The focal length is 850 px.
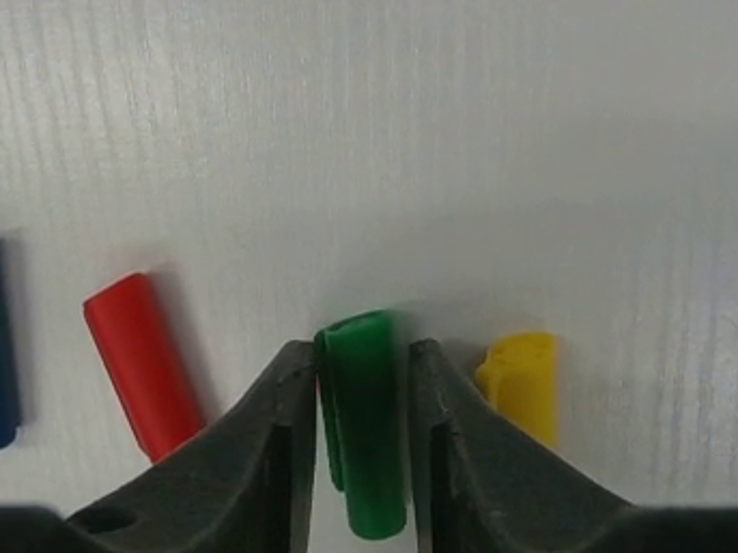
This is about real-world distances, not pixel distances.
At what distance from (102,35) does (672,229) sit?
0.10 meters

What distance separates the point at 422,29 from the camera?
0.444ft

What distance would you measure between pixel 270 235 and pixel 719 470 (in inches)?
3.52

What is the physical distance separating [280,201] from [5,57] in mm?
55

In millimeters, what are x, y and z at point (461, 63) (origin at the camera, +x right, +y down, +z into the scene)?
(15, -34, 136)

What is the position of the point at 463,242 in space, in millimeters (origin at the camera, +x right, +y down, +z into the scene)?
(16, -6, 144)

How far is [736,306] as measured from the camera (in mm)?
140

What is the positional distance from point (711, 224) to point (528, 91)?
1.46 inches

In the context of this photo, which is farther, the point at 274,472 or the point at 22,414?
the point at 22,414

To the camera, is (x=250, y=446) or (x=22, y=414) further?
(x=22, y=414)

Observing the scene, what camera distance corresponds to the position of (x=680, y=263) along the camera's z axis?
5.51 inches

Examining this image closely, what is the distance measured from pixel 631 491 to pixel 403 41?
8.9 cm

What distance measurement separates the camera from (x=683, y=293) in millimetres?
141

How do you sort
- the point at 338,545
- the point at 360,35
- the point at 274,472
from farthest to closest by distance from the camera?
the point at 338,545
the point at 360,35
the point at 274,472

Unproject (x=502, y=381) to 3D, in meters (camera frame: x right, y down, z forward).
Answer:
(0.022, 0.018, 0.143)

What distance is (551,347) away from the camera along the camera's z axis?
144 millimetres

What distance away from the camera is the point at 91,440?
165mm

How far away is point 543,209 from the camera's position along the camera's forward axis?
0.14 meters

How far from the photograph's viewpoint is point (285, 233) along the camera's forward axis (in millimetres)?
148

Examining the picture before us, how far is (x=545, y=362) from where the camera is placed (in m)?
0.14

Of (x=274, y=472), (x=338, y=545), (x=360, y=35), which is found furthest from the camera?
(x=338, y=545)

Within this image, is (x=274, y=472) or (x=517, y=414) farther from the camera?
(x=517, y=414)

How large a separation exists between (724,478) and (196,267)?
101mm
